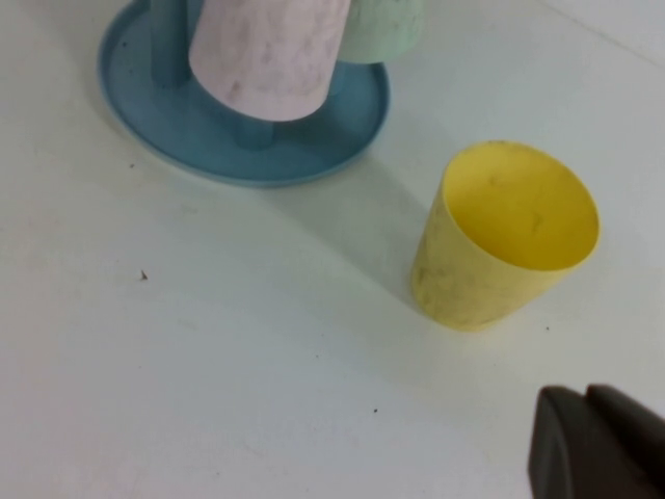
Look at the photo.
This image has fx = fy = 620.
Input: Estimate the distance from the camera to the point at (418,215). Use centimetres.
Output: 38.8
Input: Which of the two, the point at (343,81) or the white table seen at (209,364), is further from the camera?
Output: point at (343,81)
Input: Estimate the distance that separates the white table seen at (209,364) and the point at (258,263). Use centimetres.
Output: 6.6
Input: Let me know the depth of the point at (280,101). Use centimetres.
Output: 32.4
Input: How much distance separates the camera from the point at (269,399)? Use centimetres.
Output: 30.8
Input: If I'm looking through this camera, how far away is the point at (440,445)? Use centimetres.
Output: 31.2
